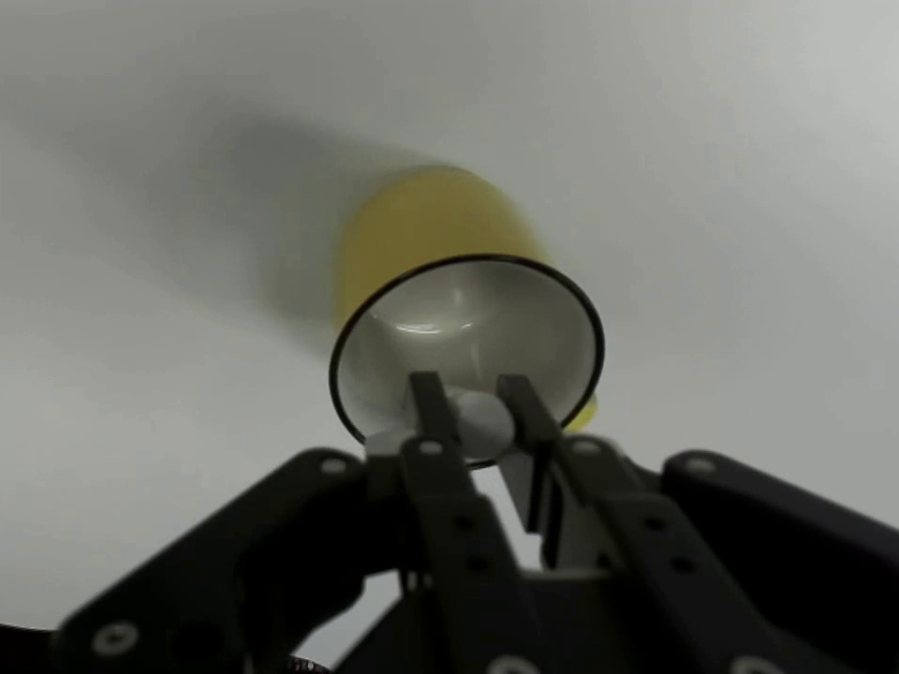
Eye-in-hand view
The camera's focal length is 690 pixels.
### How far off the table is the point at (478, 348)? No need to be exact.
0.05 m.

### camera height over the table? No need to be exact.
0.27 m.

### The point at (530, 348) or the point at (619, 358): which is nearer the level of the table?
The point at (619, 358).

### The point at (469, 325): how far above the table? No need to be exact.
0.03 m.

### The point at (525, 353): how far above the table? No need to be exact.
0.06 m.

